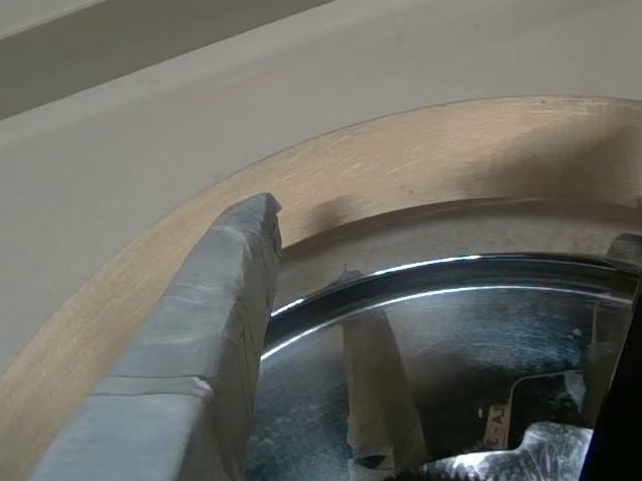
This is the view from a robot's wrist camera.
### Tell me by how much the point at (302, 14) is farther from the camera than the point at (293, 297).
The point at (302, 14) is more remote from the camera than the point at (293, 297) by 6.7 centimeters.

### Tell me by how much the point at (113, 248) is farther from the camera than the point at (601, 65).
The point at (113, 248) is more remote from the camera than the point at (601, 65) by 3.7 centimeters.

### Estimate the distance that separates the point at (601, 65) and the point at (302, 14).
Between the point at (601, 65) and the point at (302, 14), the distance is 8.1 centimeters.

### Is the point at (234, 149) more distant from the camera than 7 centimeters? Reply YES or NO.
YES

